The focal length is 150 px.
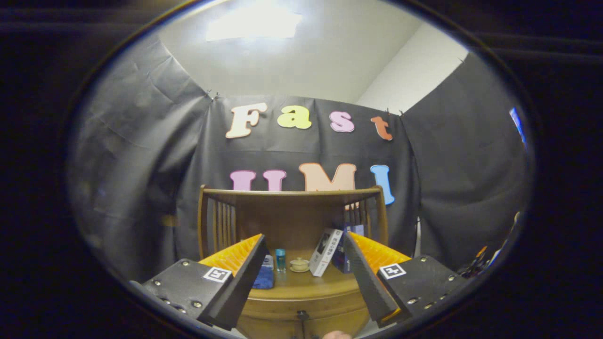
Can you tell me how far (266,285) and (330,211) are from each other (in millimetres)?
528

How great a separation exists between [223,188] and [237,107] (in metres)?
0.776

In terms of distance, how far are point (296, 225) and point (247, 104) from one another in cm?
111.7

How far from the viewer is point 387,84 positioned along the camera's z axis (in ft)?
5.717

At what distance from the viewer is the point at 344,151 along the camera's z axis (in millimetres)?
1048

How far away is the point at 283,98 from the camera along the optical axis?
119.7 cm

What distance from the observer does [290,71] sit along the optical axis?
1917mm

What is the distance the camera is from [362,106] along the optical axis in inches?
52.89

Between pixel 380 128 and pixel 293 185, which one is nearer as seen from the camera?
pixel 293 185

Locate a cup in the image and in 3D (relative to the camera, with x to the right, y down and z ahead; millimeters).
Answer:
(299,264), at (-23, 431, 553)

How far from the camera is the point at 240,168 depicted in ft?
2.873

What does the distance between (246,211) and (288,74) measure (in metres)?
2.446

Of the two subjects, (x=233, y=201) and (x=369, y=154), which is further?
(x=369, y=154)

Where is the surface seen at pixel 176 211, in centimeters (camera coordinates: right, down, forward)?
(-71.7, 23.0, 61.5)

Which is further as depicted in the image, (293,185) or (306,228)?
(293,185)

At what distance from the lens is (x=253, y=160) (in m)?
0.910

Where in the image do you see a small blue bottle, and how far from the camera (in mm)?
[281,260], 568 mm

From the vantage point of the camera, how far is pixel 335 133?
1.103 metres

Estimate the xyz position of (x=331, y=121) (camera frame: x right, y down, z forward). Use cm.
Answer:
(21.8, -50.4, 116.0)

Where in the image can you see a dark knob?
[302, 314]
